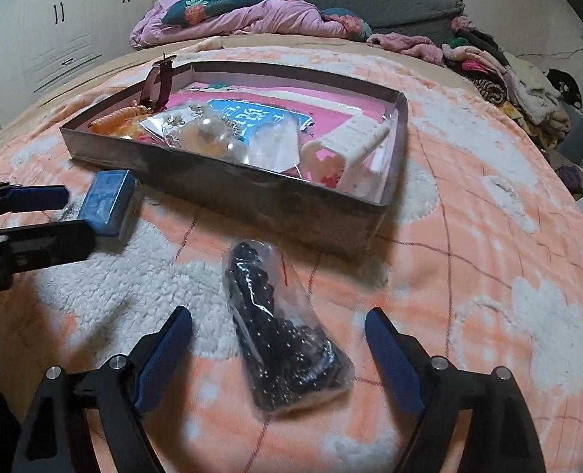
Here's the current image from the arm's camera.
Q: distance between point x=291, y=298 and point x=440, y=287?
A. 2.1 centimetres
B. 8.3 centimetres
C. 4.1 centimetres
B
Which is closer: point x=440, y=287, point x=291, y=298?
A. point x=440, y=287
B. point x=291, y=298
B
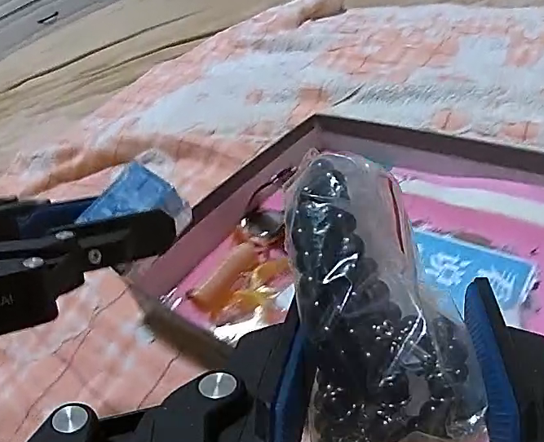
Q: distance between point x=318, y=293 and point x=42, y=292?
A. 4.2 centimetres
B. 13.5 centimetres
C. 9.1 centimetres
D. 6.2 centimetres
C
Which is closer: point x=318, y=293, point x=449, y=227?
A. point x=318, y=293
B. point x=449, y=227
A
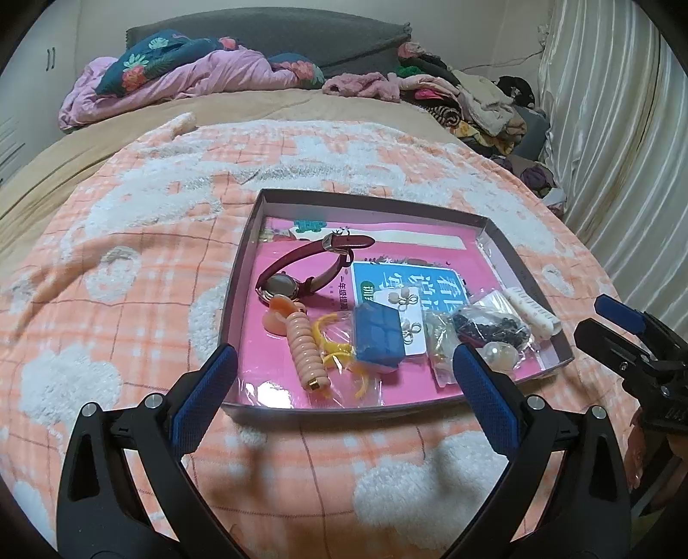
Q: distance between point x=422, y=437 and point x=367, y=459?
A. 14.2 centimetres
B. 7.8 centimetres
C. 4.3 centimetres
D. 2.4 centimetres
C
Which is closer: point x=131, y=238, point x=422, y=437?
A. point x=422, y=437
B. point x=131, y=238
A
